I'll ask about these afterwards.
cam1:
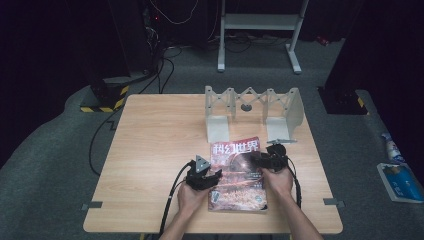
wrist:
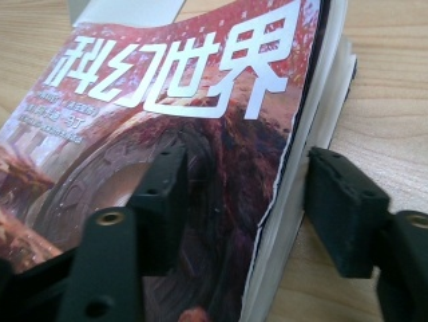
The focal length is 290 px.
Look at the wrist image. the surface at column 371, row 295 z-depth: 95 mm
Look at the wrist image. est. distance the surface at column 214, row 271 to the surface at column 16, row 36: 245 mm
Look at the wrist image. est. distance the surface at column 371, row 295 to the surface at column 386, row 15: 126 mm
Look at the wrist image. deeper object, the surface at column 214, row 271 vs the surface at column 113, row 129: The surface at column 113, row 129
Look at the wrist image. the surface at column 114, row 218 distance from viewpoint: 71 mm
